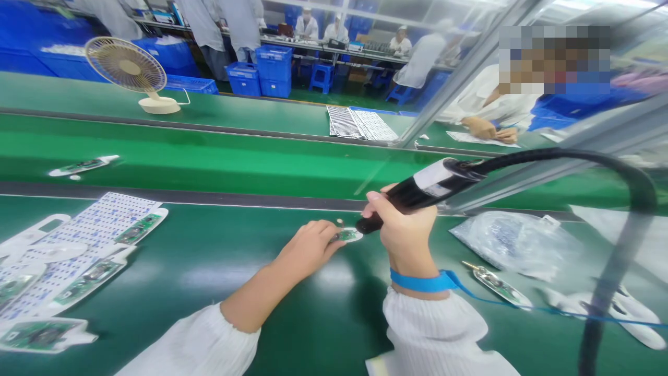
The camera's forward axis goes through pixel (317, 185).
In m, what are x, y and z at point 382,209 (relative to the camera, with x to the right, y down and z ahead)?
(0.076, 0.037, 0.190)

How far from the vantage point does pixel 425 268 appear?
0.619 feet

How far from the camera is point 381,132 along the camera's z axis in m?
0.672

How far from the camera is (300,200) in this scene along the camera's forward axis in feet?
1.219

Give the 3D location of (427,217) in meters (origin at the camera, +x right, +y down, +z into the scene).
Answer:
(0.133, 0.050, 0.196)

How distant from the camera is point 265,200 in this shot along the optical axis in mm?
368

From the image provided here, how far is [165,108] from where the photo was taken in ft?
1.908

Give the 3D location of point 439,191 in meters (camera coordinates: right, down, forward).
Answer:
(0.110, 0.007, 0.145)

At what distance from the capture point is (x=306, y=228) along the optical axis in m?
0.297

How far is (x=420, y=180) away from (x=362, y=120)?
2.292ft

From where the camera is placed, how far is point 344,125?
655 millimetres

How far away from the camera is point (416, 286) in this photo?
0.191 meters

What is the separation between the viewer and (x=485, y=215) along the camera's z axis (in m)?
0.350
